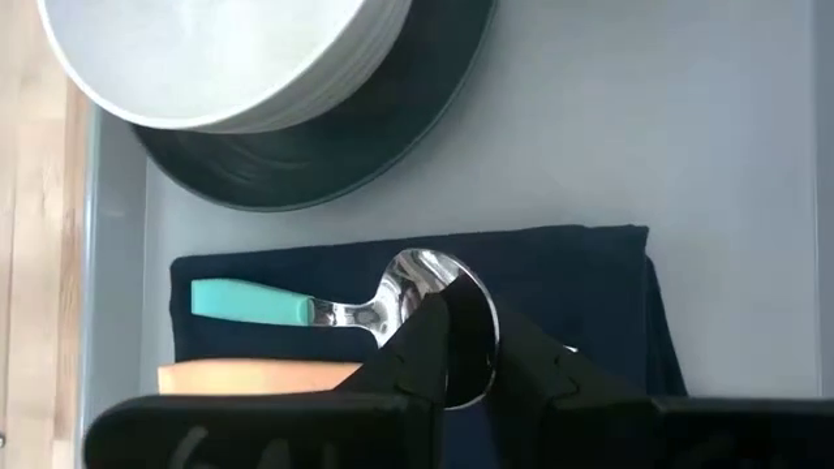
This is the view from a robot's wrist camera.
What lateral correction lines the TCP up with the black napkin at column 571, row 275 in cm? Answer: Right 5.0 centimeters.
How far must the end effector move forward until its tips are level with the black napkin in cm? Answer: 5.7 centimeters.
